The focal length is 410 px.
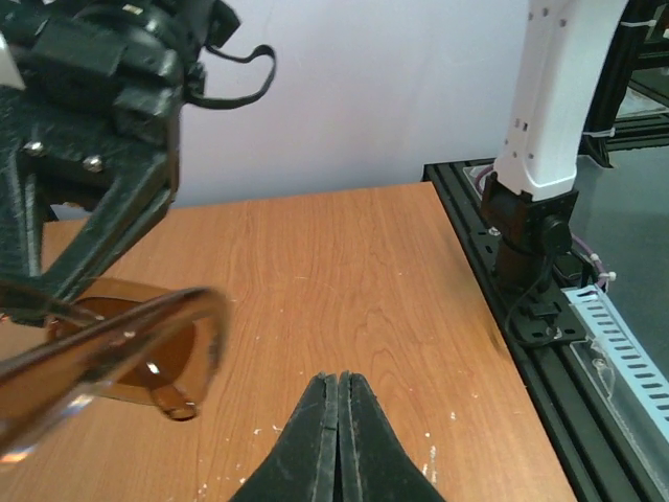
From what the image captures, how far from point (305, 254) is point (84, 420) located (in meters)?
0.331

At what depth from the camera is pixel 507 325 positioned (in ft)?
1.503

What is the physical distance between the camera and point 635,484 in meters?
0.331

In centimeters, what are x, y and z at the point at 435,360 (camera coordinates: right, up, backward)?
(11.3, -11.7, -44.1)

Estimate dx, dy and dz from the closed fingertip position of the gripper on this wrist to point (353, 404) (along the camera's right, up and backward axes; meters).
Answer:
(0.003, 0.006, 0.018)

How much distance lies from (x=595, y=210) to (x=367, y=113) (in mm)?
387

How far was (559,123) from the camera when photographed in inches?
13.98

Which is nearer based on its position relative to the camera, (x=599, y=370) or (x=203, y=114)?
(x=599, y=370)

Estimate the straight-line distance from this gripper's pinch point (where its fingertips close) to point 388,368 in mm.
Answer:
360

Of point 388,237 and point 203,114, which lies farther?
point 203,114

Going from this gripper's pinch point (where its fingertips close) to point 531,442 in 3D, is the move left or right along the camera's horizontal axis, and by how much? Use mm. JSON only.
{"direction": "right", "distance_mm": 179}

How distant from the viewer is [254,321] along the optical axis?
507mm

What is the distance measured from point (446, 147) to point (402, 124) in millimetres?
97

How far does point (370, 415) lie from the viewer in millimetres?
72

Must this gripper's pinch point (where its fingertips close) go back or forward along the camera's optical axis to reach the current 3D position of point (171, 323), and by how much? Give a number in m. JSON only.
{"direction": "forward", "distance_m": 0.061}

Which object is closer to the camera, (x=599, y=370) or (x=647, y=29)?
(x=599, y=370)

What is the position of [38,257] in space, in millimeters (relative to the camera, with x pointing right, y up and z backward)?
(-111, -2, -154)

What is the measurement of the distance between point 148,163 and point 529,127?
329 millimetres

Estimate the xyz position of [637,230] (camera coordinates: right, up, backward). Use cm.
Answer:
(43.0, 3.0, -56.7)

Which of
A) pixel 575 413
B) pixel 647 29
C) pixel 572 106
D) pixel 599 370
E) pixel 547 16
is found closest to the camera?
pixel 547 16

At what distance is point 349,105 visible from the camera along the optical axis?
2.239 ft

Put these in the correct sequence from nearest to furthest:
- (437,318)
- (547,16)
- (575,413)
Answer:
(547,16) < (575,413) < (437,318)

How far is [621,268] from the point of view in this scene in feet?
1.693

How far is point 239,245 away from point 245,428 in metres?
0.298

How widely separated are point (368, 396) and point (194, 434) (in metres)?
0.382

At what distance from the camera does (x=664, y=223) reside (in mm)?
576

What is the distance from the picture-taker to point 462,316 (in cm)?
48.4
